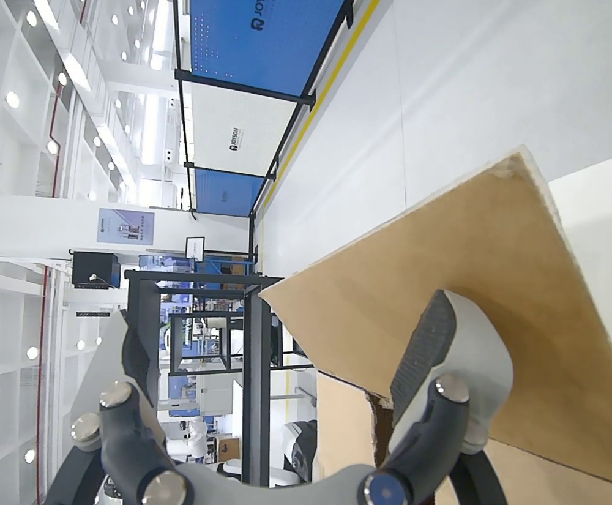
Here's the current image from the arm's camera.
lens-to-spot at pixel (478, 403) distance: 8 centimeters
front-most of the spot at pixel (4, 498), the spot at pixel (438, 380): The spot at pixel (438, 380)
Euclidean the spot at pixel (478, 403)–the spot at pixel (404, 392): 2 centimeters
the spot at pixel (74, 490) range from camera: 6 centimeters
